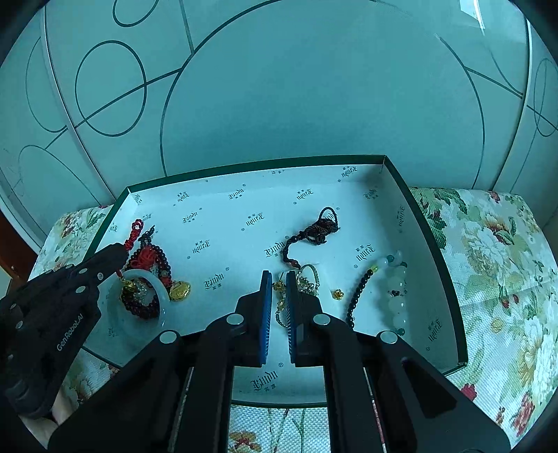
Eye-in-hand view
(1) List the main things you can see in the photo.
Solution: I can see a white tray with a dark rim, several bracelets and other small jewellery, a floral cloth, a pale blue-green panel with curved lines, and black gripper parts.
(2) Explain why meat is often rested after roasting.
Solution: Resting lets the juices settle back through the meat, so less runs out when it is carved.
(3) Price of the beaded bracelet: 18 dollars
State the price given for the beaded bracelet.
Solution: 18 dollars
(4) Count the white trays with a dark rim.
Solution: There is one white tray with a dark rim.
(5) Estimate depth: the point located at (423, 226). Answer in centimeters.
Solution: 14.4
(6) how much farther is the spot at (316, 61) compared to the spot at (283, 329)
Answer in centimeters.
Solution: 2.8
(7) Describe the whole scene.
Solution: A white tray with a dark rim and repeated small printing sits on a floral cloth, holding bracelets and other small jewellery. Behind it is a pale blue-green panel decorated with dark curved lines. Black gripper parts reach in from the bottom of the view.
